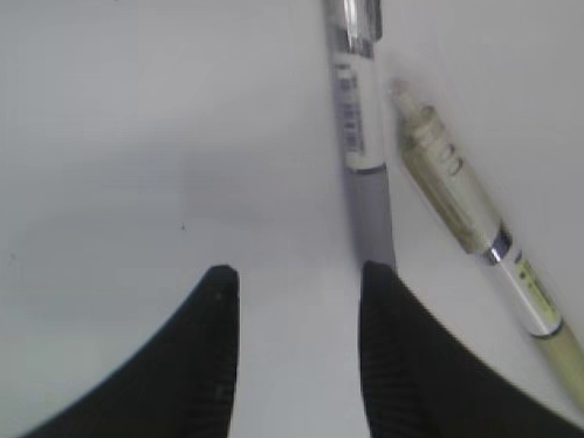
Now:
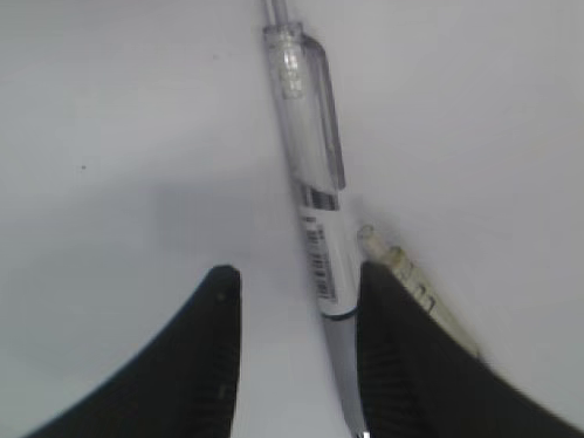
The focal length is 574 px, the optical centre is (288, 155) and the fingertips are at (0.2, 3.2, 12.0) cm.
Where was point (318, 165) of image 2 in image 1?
[356, 7]
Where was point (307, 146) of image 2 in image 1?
out of view
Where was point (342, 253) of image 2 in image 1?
[373, 104]
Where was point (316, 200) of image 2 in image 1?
[351, 45]
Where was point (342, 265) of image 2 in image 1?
[373, 117]
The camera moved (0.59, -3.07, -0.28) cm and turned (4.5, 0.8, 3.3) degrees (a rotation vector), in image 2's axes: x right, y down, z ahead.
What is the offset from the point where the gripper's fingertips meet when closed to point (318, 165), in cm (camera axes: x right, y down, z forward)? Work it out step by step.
Match in image 1: (356, 7)
Lens distortion: small
Corrected for the turn = (356, 7) rotated by (-4.5, -0.8, -3.3) degrees = (340, 51)
Disparity in y = 51 - 165 = -114 px
Pixels from centre = 51 - 155 = -104 px
Depth = (focal length * move down - pixels from centre * move ahead) / disparity = (574 * (-3.07) - (-104) * (-0.28)) / (-114) = (-1762.18 - 29.12) / (-114) = -1791.3 / (-114) = 15.7 cm
Right of the camera = (x - centre x) * depth / focal length = (318 - 288) * 15.7 / 574 = 0.8 cm
Down from the camera = (y - centre y) * depth / focal length = (165 - 155) * 15.7 / 574 = 0.3 cm
Offset = (right, down, depth) - fingertips = (0.8, 0.3, 15.7) - (0.2, 3.2, 12.0) = (0.6, -2.9, 3.7) cm
Between the fingers? no
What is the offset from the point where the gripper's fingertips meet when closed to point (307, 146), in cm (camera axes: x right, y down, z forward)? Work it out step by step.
Match in image 1: out of view, so can't triangulate
Estimated depth ~ 15.6 cm
Right of the camera = (x - centre x) * depth / focal length = (307 - 288) * 15.6 / 574 = 0.5 cm
Down from the camera = (y - centre y) * depth / focal length = (146 - 155) * 15.6 / 574 = -0.2 cm
Offset = (right, down, depth) - fingertips = (0.5, -0.2, 15.6) - (0.2, 3.2, 12.0) = (0.3, -3.4, 3.6) cm
Between the fingers? no
